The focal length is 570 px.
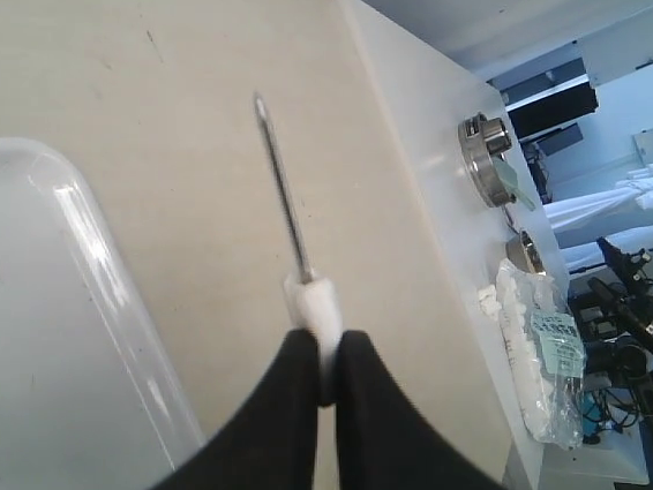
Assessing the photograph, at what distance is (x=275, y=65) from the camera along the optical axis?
537mm

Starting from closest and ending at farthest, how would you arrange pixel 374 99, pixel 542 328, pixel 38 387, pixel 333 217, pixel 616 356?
pixel 38 387 → pixel 333 217 → pixel 374 99 → pixel 542 328 → pixel 616 356

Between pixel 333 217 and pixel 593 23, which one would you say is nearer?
pixel 333 217

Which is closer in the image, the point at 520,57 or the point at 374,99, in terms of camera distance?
the point at 374,99

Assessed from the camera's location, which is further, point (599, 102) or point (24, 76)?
point (599, 102)

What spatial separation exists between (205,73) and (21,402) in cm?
28.0

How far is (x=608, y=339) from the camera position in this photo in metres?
1.446

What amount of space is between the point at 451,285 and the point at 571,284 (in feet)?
4.091

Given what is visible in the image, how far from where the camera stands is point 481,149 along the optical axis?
3.637 ft

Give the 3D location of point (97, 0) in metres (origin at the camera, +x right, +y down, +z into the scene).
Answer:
(-0.143, -0.153, 0.351)

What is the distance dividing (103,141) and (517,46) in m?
1.696

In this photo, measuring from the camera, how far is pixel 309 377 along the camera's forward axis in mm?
96

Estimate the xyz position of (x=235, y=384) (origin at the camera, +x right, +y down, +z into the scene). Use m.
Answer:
(-0.054, 0.082, 0.340)

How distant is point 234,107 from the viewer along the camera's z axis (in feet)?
1.465

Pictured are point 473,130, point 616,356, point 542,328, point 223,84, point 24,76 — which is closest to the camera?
point 24,76

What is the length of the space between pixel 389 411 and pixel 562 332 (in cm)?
94.2

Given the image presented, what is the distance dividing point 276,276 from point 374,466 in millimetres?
347

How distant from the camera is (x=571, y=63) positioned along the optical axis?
4752 mm

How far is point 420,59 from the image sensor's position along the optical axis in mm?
1091

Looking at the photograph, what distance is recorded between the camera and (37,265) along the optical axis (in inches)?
9.97

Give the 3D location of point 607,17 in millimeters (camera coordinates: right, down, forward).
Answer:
(894, -724, 1800)

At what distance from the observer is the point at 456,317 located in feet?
2.431

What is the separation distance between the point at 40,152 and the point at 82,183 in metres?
0.024
